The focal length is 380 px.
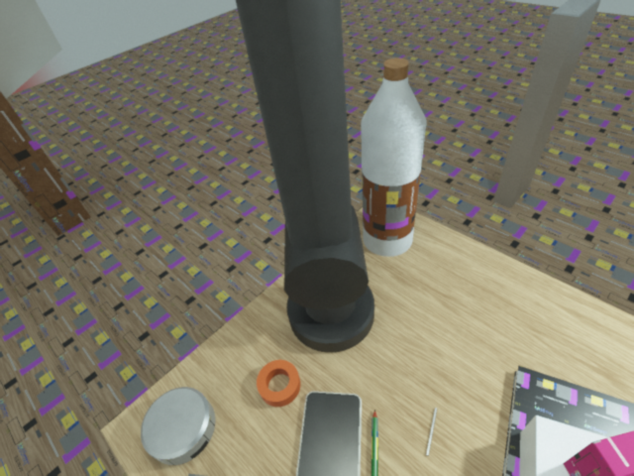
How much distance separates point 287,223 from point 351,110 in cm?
258.1

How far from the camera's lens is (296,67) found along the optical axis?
0.925 feet

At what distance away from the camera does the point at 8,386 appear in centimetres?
155.1

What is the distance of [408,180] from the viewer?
0.549 m

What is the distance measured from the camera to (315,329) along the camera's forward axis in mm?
537

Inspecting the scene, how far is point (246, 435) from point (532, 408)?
351 millimetres

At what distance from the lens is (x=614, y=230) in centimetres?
179.7

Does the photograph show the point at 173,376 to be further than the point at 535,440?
Yes

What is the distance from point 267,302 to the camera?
0.619m

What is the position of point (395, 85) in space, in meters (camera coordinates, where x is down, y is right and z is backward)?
(-0.188, 0.097, -0.472)

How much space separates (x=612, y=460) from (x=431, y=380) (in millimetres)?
219

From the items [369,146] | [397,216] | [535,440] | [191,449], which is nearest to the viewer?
[535,440]

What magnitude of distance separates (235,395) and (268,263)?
135.8cm

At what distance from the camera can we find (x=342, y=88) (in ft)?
1.048

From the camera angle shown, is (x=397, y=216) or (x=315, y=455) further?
(x=397, y=216)

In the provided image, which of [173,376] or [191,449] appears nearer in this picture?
[191,449]

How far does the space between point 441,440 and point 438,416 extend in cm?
2.7

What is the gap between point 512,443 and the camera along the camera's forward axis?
1.418ft

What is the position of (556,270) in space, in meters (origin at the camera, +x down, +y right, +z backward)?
(0.141, 1.050, -1.676)

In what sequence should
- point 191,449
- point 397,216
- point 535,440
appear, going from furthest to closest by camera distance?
point 397,216, point 191,449, point 535,440

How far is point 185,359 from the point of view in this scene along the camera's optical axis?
1.850ft

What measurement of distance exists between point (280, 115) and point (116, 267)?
193.4 centimetres

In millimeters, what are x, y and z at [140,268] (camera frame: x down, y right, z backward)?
(153, -894, -1931)
